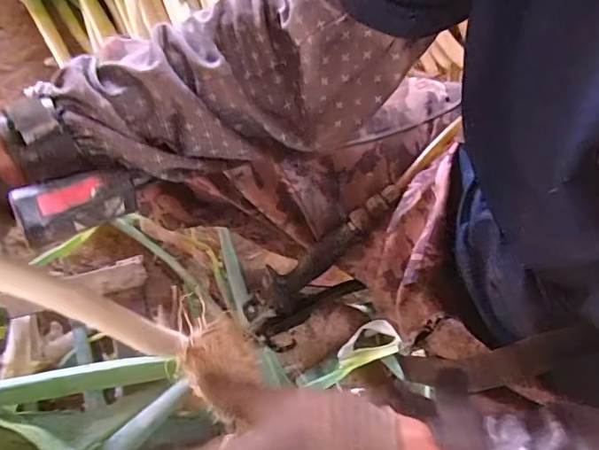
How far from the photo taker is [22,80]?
2.930ft

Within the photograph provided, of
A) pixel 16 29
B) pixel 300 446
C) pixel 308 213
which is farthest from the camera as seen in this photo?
pixel 16 29

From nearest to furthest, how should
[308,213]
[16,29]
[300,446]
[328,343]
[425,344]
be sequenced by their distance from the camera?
[300,446]
[425,344]
[308,213]
[328,343]
[16,29]

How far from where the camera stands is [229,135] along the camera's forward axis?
13.19 inches

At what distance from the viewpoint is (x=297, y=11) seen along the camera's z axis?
30.0cm

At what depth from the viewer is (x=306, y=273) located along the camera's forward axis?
0.497 m

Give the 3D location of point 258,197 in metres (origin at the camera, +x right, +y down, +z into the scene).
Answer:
(-0.039, -0.026, 0.477)

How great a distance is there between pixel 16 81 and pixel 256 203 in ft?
2.210

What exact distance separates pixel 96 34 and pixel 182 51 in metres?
0.719

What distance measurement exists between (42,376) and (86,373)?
0.042 metres

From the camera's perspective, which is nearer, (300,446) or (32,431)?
(300,446)

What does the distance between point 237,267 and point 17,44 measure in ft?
1.957

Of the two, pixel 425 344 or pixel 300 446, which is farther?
pixel 425 344

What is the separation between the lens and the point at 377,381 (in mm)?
781

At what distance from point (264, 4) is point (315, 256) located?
0.244 meters

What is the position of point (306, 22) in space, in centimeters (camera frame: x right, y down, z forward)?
(0.4, -12.2, 30.0)

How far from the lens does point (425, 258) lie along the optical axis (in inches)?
16.66

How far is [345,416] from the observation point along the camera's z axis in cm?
29.0

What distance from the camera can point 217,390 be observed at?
1.041 ft

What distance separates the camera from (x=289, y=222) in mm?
487

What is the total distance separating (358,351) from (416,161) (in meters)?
0.380

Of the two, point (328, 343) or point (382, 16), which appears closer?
point (382, 16)

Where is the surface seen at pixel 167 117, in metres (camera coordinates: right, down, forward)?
(-0.085, -0.070, 0.324)
